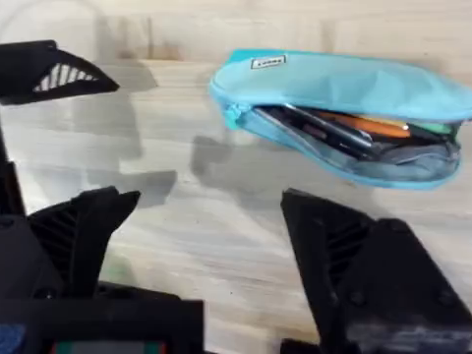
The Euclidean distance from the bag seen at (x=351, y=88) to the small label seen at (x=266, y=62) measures 8.1 cm.
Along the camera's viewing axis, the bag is 29.4 cm out.
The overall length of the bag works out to 22.1 cm.
